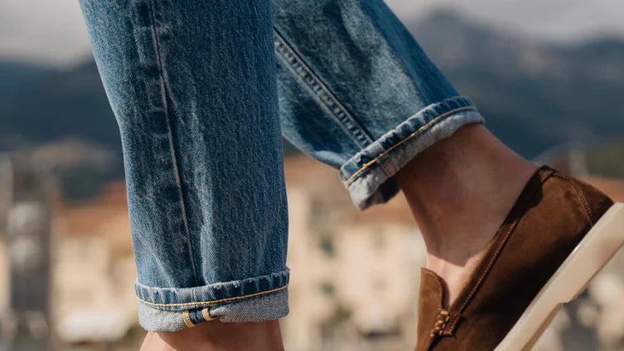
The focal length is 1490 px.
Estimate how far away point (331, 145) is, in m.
1.164
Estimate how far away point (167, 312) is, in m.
1.075
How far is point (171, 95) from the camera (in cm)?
103.7
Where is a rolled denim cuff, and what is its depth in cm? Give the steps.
Position in the image: (213, 302)
Opposite edges: (138, 311), (287, 294)
Size in pixels = sqrt((287 - 138)^2 + (311 - 294)^2) = 150 px
True size ≈ 10.7 cm
Distance from the camera = focal length * true size / size in pixels = 1490 * 10.7 / 150 = 106.3 cm
